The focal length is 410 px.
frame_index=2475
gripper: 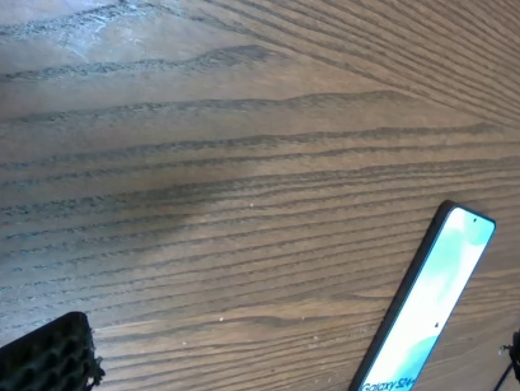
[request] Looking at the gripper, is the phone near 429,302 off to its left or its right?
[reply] right
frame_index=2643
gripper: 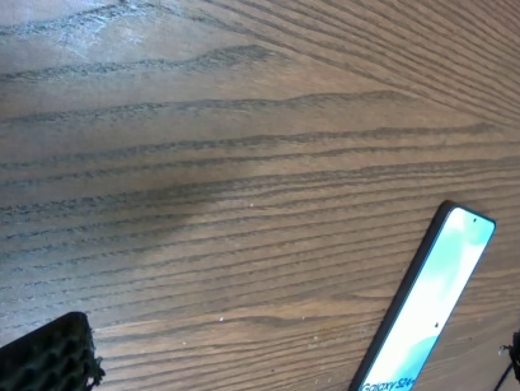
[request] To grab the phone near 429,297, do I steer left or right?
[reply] right
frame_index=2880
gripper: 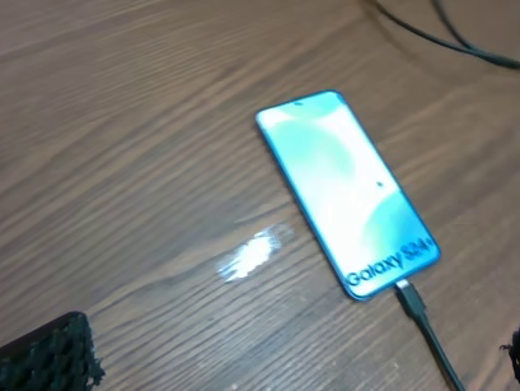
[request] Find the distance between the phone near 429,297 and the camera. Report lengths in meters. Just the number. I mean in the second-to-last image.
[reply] 0.292
